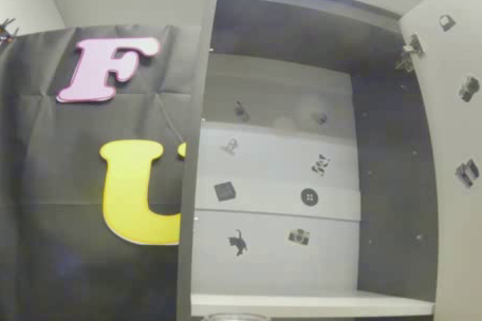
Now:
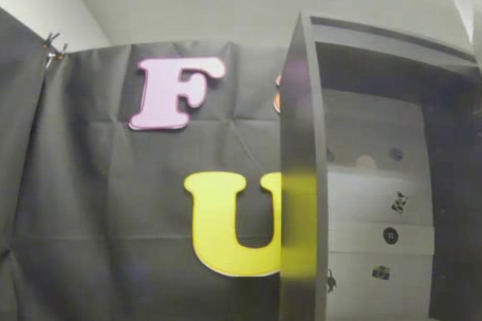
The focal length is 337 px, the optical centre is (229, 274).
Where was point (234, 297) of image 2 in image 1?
[143, 267]
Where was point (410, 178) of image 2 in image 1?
[335, 142]
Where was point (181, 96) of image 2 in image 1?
[111, 72]
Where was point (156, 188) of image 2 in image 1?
[73, 156]
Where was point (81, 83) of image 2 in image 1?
[22, 62]
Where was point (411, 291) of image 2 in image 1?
[335, 259]
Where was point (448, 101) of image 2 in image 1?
[376, 68]
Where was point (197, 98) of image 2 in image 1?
[126, 73]
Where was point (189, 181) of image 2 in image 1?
[106, 148]
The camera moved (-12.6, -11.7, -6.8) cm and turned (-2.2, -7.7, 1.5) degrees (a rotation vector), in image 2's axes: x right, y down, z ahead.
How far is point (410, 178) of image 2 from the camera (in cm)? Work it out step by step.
Same point in image 1: (335, 142)
Lens distortion: too large to triangulate
Depth by eye ≈ 73.3 cm
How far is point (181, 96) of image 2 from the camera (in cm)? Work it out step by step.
Same point in image 1: (111, 72)
Lens distortion: too large to triangulate
Depth by eye ≈ 94.2 cm
